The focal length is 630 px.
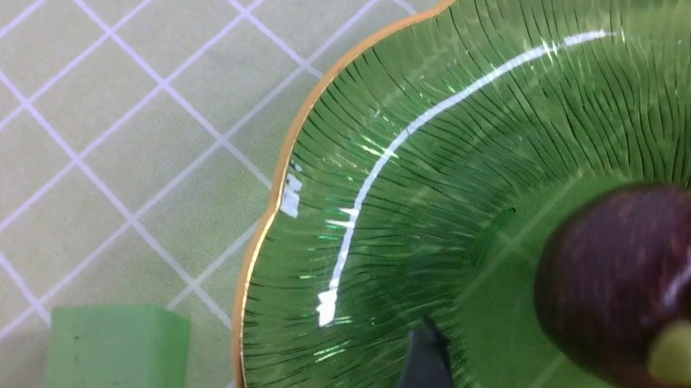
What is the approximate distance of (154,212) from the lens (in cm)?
24.2

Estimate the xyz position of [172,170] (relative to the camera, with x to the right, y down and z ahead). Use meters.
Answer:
(-0.066, -0.009, 0.248)

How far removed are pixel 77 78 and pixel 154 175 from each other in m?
0.063

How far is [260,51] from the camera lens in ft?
0.864

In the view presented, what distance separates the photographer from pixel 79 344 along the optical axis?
0.648 ft

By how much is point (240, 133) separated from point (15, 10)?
129mm

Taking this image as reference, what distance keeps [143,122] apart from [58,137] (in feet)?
0.118

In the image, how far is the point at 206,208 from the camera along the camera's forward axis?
0.239 metres

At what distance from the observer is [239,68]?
0.262m

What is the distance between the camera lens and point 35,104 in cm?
27.3

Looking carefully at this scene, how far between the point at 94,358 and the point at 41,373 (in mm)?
44

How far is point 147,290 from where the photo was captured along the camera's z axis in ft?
0.757

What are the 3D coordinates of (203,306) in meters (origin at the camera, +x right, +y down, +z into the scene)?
(-0.050, 0.040, 0.226)

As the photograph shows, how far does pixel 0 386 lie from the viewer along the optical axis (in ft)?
0.736

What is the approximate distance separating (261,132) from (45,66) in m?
0.105

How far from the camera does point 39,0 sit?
0.294 meters

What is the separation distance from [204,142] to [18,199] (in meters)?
0.076

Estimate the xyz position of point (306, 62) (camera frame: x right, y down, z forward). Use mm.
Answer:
(-15, -53, 257)
